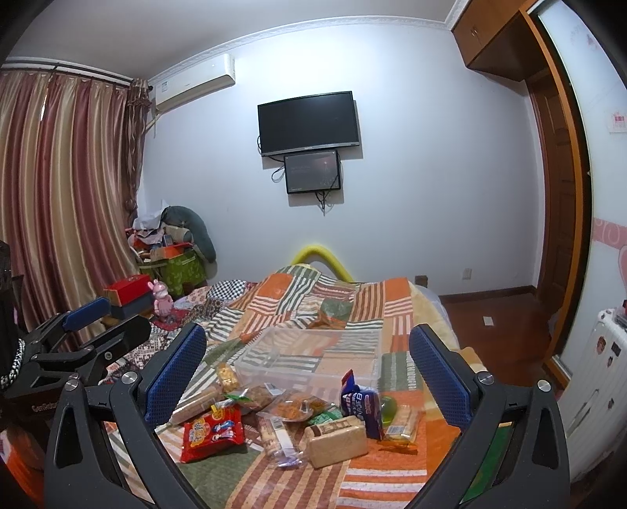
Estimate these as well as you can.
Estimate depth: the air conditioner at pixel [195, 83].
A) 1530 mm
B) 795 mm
A) 1530 mm
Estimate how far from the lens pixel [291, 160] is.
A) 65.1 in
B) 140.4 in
A) 65.1 in
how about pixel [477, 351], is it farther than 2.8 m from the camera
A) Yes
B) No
B) No
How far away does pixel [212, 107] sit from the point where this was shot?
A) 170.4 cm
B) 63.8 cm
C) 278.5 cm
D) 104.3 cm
A) 170.4 cm
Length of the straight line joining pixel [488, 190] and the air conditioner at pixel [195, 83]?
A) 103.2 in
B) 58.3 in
A) 103.2 in
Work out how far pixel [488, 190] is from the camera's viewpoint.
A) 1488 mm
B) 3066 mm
A) 1488 mm
